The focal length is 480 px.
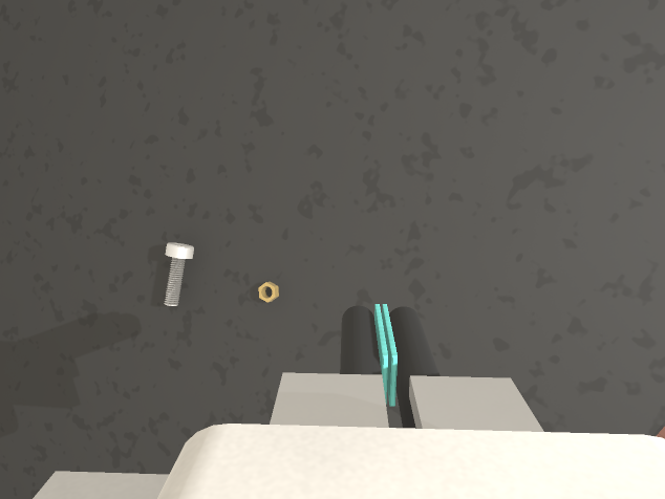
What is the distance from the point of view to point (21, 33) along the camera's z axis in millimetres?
322

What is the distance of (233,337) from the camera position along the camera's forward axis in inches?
10.74

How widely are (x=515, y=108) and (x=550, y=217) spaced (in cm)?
5.4

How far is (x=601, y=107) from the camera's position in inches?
8.37

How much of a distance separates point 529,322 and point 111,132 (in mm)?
265

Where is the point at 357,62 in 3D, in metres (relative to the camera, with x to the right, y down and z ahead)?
(0.013, -0.098, 0.248)

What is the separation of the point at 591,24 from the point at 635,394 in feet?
0.543

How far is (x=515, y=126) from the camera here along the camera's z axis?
0.735 ft

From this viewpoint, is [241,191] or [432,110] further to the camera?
[241,191]

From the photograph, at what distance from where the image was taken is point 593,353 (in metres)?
0.215

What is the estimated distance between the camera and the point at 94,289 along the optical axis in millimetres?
304

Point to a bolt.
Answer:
(176, 269)

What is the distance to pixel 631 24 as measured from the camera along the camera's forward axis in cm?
20.9

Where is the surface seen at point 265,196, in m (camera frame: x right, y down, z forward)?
(-0.037, -0.030, 0.265)

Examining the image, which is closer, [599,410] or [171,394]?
[599,410]

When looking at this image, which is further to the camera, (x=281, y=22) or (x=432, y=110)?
(x=281, y=22)

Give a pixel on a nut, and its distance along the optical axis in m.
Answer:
(263, 294), 0.263 m

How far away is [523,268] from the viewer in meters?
0.223

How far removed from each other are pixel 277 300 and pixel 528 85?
0.166 metres
